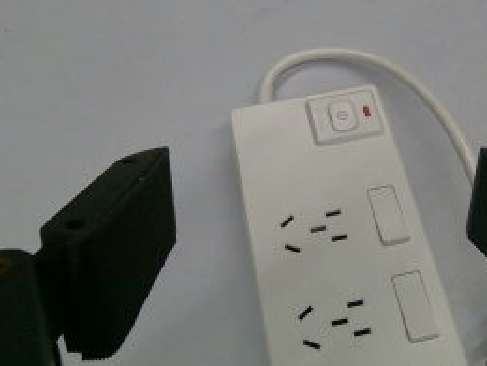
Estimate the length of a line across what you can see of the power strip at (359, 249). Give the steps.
True size ≈ 8.5 cm
Endpoints: (254, 267), (426, 238)
Size in the image = √((426 − 254)² + (267 − 238)²) = 174 px
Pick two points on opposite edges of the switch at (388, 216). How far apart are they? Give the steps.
True size ≈ 2.8 cm
Endpoints: (379, 189), (397, 242)
Size in the image = √((397 − 379)² + (242 − 189)²) = 56 px
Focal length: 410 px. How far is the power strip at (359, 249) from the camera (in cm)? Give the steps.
Depth = focal length × true size / size in the image = 410 × 8.5 / 174 = 20.0 cm
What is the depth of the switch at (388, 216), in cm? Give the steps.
Depth = focal length × true size / size in the image = 410 × 2.8 / 56 = 20.5 cm
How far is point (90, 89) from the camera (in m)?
0.26
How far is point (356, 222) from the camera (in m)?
0.20
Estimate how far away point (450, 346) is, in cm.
17.9
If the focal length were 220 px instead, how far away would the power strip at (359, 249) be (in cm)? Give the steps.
Depth = focal length × true size / size in the image = 220 × 8.5 / 174 = 10.7 cm
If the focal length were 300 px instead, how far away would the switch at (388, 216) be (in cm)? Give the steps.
Depth = focal length × true size / size in the image = 300 × 2.8 / 56 = 15.0 cm
